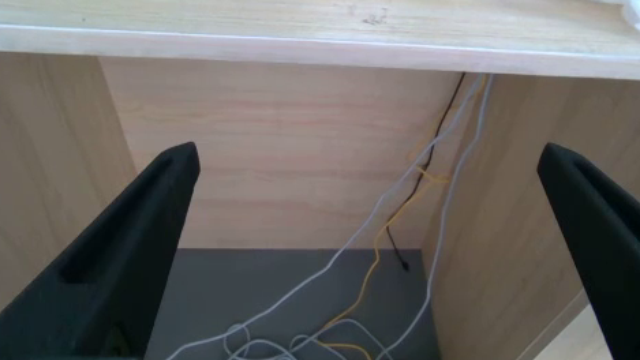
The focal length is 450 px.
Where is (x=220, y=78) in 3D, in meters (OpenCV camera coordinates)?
(-0.193, -0.199, 0.906)

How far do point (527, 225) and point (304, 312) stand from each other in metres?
0.65

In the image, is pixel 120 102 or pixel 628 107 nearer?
pixel 628 107

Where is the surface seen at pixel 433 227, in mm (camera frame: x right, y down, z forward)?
(304, 126, 1219)

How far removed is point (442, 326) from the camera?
1.14m

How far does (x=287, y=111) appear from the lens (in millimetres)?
967

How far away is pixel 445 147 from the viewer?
3.364 ft

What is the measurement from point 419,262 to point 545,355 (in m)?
0.59

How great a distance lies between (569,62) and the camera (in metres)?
0.29

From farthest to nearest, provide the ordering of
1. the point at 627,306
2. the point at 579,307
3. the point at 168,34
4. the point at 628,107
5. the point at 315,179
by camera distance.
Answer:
the point at 315,179 > the point at 579,307 > the point at 628,107 > the point at 168,34 > the point at 627,306

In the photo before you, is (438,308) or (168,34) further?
(438,308)

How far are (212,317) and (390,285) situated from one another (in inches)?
18.65

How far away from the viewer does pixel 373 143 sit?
103.2 cm

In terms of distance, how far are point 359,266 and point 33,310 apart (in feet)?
4.05

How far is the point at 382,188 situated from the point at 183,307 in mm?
589

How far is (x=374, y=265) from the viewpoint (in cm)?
128.2

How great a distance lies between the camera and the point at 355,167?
3.558 ft

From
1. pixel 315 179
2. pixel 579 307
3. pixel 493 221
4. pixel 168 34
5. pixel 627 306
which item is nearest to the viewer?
pixel 627 306

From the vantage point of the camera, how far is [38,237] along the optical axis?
0.69m

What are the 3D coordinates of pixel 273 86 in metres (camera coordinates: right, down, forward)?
(-0.091, -0.187, 0.922)

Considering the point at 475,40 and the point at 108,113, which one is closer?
the point at 475,40

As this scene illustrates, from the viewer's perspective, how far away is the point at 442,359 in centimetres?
113.6

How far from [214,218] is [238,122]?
0.34 metres
